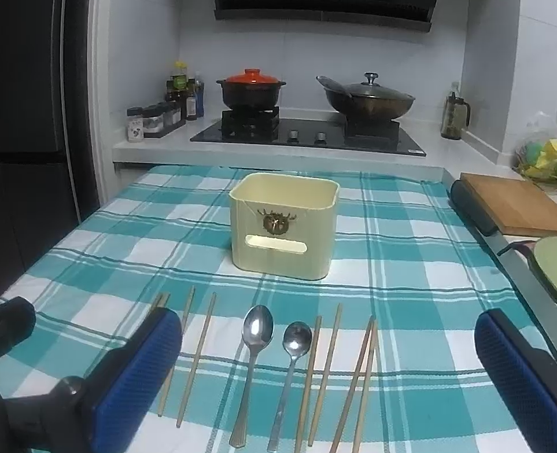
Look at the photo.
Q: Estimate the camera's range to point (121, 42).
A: 97.1 cm
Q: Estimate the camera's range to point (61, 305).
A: 47.0 cm
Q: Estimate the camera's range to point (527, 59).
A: 80.7 cm
